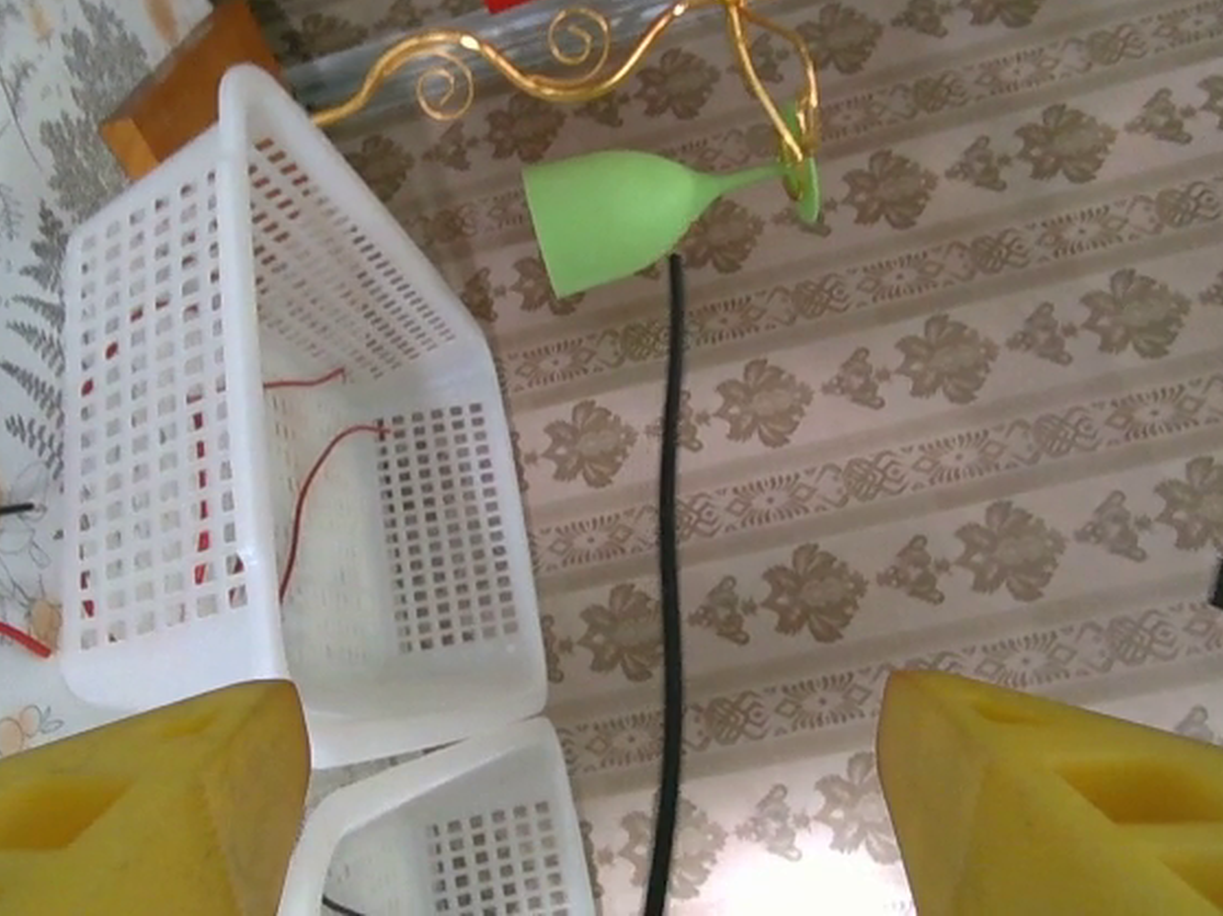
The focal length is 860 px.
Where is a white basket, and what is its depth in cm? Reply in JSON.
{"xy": [248, 268], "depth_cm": 28.9}
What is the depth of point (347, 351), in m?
0.55
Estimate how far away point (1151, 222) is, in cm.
61.9
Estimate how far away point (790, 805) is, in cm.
56.8
